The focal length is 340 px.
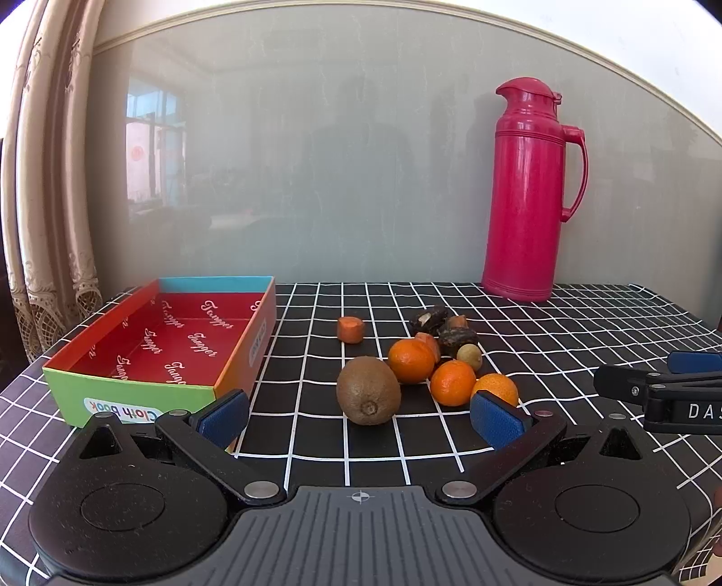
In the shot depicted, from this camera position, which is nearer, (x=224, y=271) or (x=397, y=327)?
(x=397, y=327)

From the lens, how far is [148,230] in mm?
550

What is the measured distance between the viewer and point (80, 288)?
19.20 inches

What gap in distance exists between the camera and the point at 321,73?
478 mm

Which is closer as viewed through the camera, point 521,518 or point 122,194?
point 521,518

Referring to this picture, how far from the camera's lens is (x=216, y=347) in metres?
0.345

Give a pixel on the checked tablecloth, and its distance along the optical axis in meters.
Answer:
[564,343], 0.377 meters

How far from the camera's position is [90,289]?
504 millimetres

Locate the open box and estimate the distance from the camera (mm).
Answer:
(149, 388), 180 mm

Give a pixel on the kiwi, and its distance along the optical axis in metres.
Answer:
[368,390], 0.229 metres

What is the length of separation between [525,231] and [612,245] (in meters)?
0.350

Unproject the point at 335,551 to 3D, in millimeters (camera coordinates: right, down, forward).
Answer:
(-4, 39, 44)

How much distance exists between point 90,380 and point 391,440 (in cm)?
22.3

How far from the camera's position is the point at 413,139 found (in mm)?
531

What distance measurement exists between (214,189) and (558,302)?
2.099ft

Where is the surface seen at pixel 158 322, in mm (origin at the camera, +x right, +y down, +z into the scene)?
(-266, 16, 387)

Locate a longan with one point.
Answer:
[469,357]

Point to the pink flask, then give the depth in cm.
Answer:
(526, 189), 46.6 cm

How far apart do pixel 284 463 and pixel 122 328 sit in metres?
0.247

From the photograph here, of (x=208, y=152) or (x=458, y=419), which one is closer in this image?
(x=458, y=419)

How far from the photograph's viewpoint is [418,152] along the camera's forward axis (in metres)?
0.540

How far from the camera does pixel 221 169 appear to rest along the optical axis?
1.727ft
